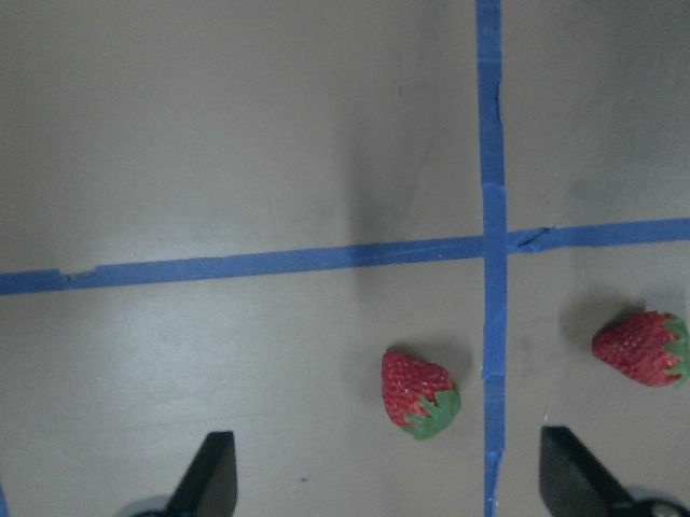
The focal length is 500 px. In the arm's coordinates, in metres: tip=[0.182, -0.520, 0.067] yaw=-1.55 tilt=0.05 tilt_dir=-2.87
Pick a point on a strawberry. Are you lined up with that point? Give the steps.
Strawberry: at (421, 392)
Going straight down, the gripper lands at: (372, 361)
Offset right in the image: about 0.019 m
Offset up in the image: about -0.003 m
Image right, in the arm's axes = (cos(yaw), sin(yaw)) = (cos(-1.55), sin(-1.55)) = (0.021, -1.000)
Image up, in the arm's axes = (-sin(yaw), cos(yaw)) = (1.000, 0.021)
Move = offset right * image right + offset up * image up = 0.019 * (0.021, -1.000) + (-0.003) * (1.000, 0.021) = (-0.003, -0.019) m
New position = tip + move = (0.182, -0.520) + (-0.003, -0.019) = (0.179, -0.539) m
Distance to move = sqrt((-0.003)^2 + (-0.019)^2) = 0.019 m
Lined up (within 0.02 m)? 0.019 < 0.02, so yes
